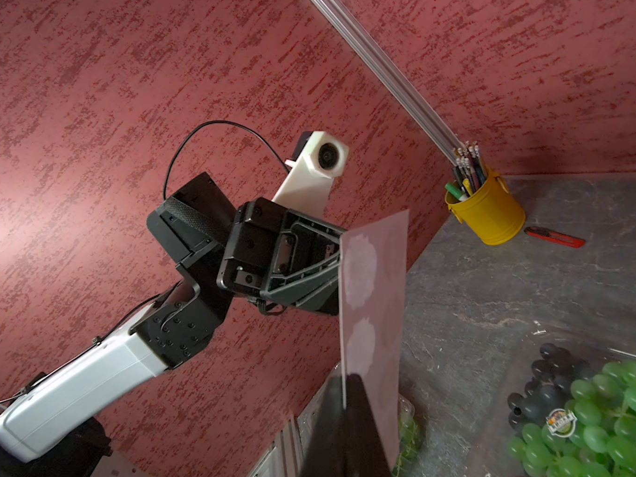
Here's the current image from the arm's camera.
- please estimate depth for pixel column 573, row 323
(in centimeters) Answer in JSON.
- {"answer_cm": 39.1}
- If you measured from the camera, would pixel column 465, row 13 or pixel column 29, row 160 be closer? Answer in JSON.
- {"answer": "pixel column 465, row 13"}
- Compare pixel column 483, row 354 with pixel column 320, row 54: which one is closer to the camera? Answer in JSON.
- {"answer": "pixel column 483, row 354"}
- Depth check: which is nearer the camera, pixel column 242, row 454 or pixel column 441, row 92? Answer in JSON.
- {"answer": "pixel column 441, row 92"}
